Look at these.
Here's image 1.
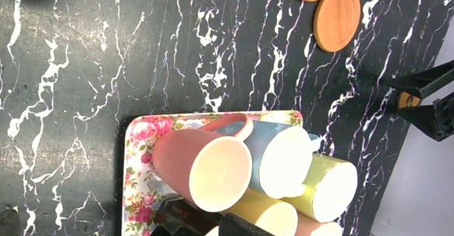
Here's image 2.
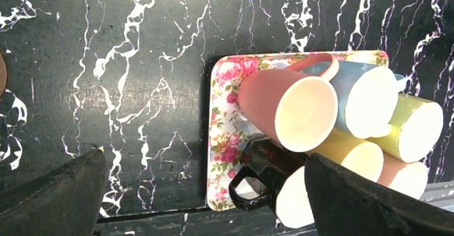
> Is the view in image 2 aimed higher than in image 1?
No.
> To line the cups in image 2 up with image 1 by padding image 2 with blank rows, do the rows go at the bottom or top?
Top.
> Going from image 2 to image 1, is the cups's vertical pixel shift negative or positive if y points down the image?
Positive.
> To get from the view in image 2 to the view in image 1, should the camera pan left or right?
Right.
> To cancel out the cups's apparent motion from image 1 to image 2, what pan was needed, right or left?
Right.
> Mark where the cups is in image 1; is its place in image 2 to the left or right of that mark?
Right.
